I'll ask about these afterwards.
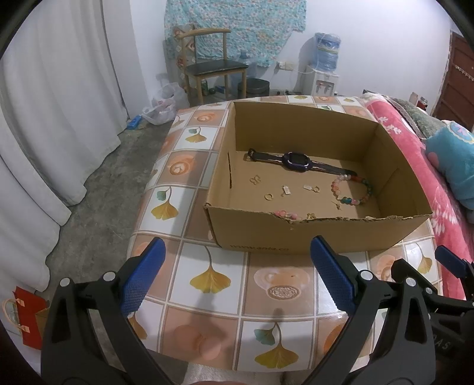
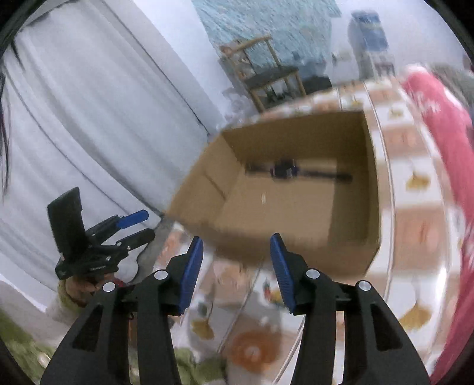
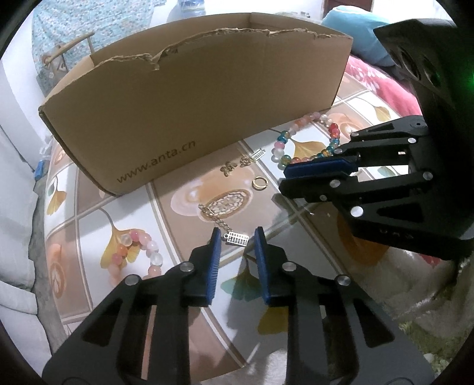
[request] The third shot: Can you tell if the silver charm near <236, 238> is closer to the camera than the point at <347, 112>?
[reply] yes
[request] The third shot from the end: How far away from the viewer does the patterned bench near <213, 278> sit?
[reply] 22.2cm
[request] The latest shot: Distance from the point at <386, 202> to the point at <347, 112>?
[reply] 21.9cm
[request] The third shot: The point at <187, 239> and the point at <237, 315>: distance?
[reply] 6.8cm
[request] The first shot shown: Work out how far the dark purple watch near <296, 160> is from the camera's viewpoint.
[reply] 33.7cm
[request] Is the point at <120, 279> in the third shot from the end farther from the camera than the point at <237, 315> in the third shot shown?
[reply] no
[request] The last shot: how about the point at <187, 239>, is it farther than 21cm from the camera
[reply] no
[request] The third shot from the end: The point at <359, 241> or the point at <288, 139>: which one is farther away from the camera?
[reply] the point at <288, 139>
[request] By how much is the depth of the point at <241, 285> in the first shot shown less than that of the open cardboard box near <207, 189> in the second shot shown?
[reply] 14.6cm
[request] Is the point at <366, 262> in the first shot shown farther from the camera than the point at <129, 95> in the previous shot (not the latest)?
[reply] no
